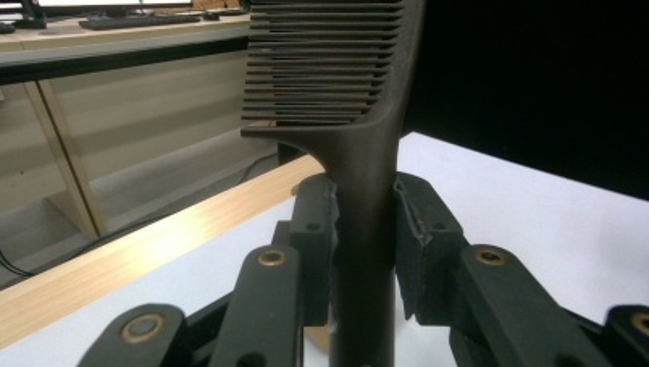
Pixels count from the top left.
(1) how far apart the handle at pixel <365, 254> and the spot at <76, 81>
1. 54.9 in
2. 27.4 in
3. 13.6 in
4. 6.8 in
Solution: 1. 54.9 in
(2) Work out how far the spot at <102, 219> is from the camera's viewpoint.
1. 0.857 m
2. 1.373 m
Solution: 2. 1.373 m
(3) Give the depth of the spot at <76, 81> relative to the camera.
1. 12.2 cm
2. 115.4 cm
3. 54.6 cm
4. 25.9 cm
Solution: 2. 115.4 cm
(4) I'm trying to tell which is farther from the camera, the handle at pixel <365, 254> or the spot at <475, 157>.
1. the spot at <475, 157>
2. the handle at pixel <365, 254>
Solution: 1. the spot at <475, 157>
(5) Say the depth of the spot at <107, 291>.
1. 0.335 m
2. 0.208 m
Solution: 1. 0.335 m
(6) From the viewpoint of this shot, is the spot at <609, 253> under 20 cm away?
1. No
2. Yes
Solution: 1. No
